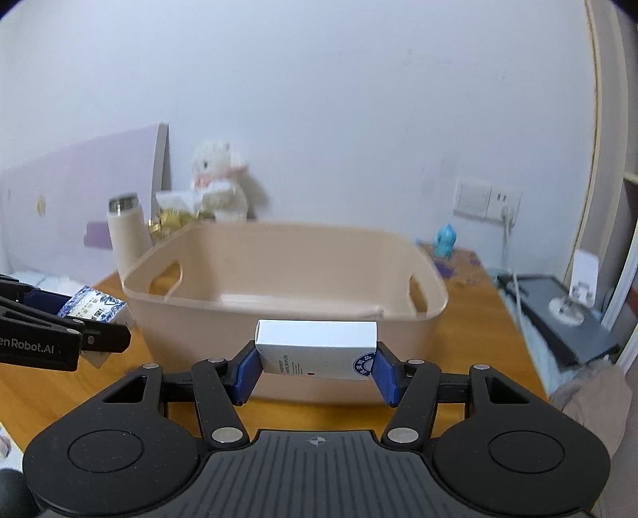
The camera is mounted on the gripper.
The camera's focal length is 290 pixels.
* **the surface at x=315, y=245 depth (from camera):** 39.3 cm
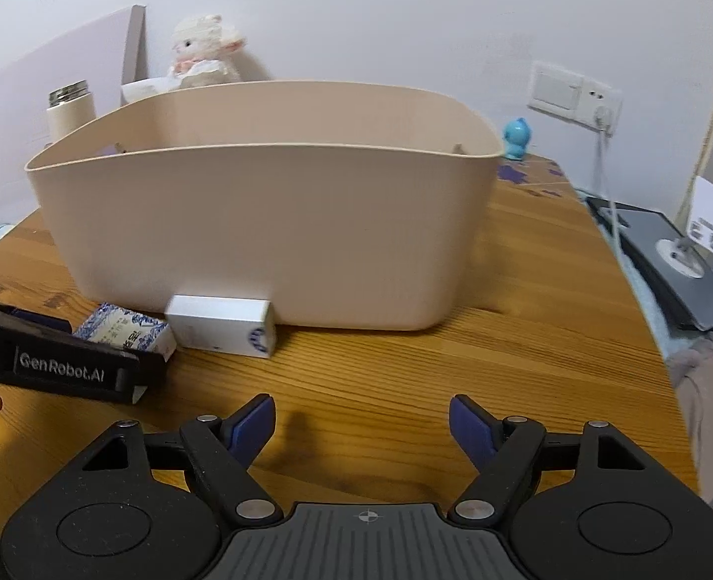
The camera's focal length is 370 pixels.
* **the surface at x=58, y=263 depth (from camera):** 27.2 cm
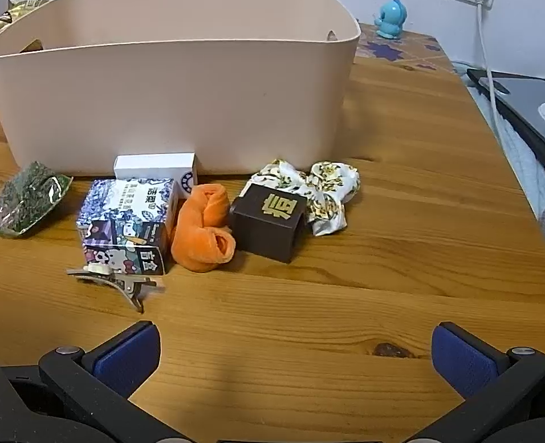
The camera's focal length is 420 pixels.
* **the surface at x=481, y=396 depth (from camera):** 6.9 cm
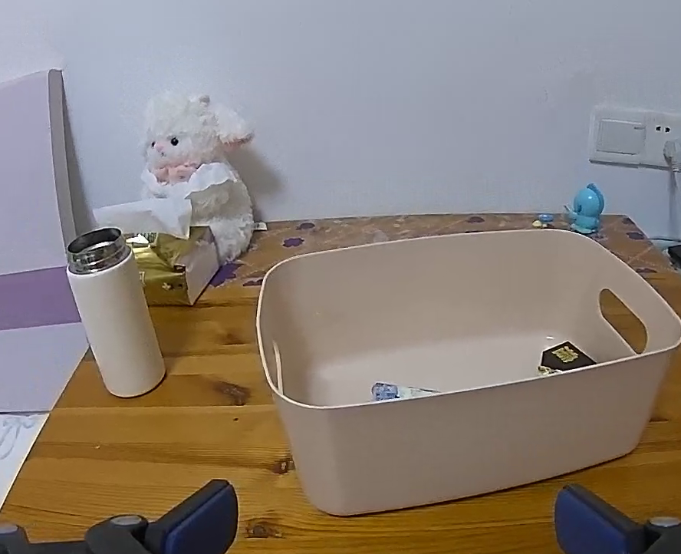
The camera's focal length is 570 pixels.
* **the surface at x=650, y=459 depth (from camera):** 39.4 cm
